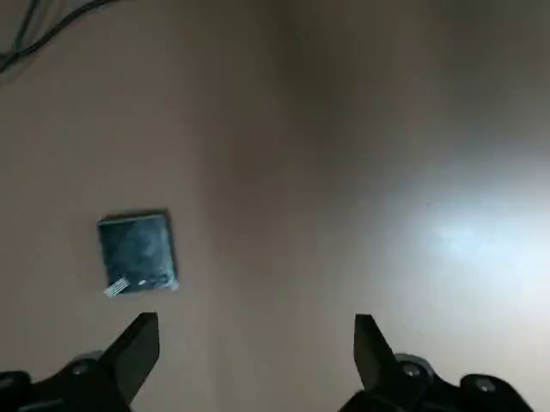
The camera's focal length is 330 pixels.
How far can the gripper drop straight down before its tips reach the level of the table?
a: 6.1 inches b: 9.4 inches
b
